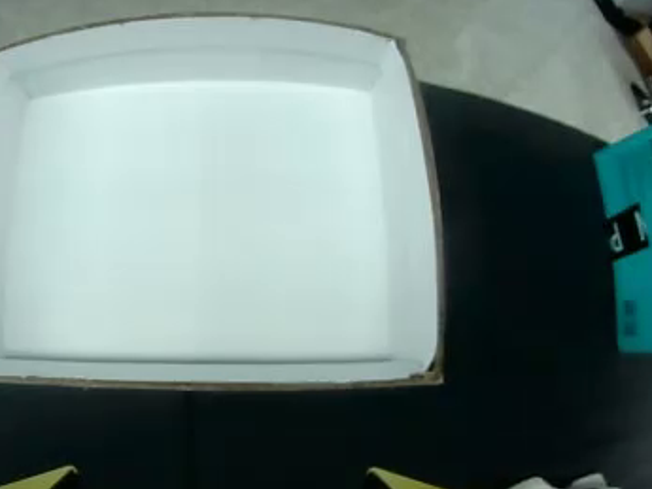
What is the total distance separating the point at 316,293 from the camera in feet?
1.168

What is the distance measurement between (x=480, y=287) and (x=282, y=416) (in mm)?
243

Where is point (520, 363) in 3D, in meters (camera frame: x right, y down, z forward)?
(0.227, 0.118, 0.401)

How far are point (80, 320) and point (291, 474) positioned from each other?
0.795 ft

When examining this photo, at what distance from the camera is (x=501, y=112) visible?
469 millimetres

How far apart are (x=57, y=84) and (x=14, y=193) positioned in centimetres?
12.4

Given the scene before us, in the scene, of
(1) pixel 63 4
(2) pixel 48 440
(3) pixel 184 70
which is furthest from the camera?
(1) pixel 63 4

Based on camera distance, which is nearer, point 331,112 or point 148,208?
point 148,208

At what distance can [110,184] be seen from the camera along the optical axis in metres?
0.332

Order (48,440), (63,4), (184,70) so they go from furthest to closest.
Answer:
(63,4), (184,70), (48,440)

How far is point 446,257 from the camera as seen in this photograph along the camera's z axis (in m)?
0.399

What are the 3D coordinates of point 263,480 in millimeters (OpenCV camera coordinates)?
(-49, 211, 311)

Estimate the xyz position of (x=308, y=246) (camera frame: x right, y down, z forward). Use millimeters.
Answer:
(-15, 2, 363)

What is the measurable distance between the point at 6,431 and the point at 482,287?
509 millimetres

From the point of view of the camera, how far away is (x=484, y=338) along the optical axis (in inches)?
15.50

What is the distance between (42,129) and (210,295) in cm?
25.3

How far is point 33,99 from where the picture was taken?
1.080 feet

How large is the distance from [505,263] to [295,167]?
0.817ft

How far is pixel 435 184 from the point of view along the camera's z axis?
0.299m

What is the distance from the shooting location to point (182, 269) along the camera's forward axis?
1.089ft

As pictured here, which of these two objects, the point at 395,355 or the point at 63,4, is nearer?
the point at 395,355

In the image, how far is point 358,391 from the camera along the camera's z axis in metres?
0.348
